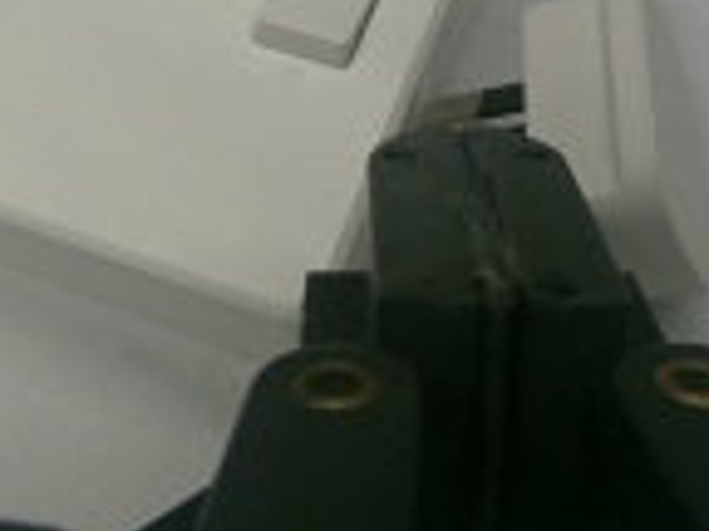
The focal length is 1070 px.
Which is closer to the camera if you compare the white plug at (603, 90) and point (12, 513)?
white plug at (603, 90)
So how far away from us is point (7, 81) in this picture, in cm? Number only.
14.4
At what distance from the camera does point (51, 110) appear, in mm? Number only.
142
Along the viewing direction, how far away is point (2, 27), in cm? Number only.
14.7
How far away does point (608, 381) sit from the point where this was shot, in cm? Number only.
7.5
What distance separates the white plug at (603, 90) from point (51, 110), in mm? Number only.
72
